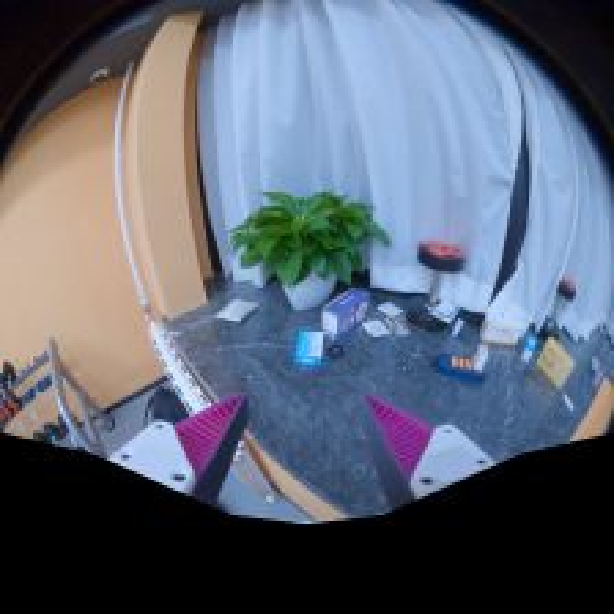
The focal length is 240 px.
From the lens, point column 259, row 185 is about 31 inches away.
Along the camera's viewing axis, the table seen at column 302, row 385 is 23 inches out.
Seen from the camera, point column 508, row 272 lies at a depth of 23 inches.
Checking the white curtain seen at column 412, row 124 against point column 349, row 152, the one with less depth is the white curtain seen at column 412, row 124.
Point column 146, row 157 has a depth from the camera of 20 inches.
